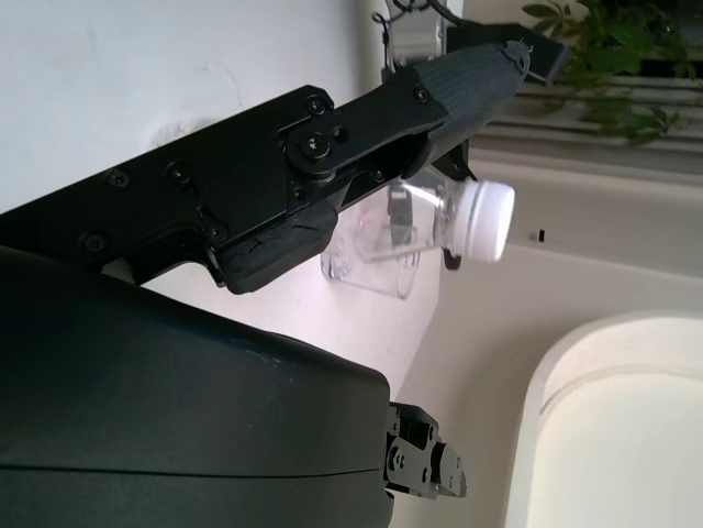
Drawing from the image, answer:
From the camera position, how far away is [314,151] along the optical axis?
78 mm

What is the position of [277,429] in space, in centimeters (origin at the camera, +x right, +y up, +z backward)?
(-1.4, -2.7, -7.1)

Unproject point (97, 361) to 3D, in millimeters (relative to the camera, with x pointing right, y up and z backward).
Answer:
(-32, -12, -52)

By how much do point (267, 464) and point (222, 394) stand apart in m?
0.015

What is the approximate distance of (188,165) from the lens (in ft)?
0.238

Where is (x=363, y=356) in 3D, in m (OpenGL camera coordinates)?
(0.003, -0.118, -0.557)

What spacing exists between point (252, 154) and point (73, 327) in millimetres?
41

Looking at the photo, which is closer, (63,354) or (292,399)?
(63,354)

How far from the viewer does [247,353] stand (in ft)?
0.220

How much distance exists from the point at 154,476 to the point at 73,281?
27mm

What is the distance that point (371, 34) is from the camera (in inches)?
16.01

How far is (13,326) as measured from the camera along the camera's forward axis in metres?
0.046

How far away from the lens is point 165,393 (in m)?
0.057

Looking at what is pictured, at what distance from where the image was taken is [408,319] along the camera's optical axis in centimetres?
72.3

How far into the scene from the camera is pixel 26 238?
0.061 m

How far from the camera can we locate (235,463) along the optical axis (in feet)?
0.212

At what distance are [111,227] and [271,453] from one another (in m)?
0.044

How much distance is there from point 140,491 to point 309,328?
0.351 metres

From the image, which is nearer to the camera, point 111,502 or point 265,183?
point 111,502
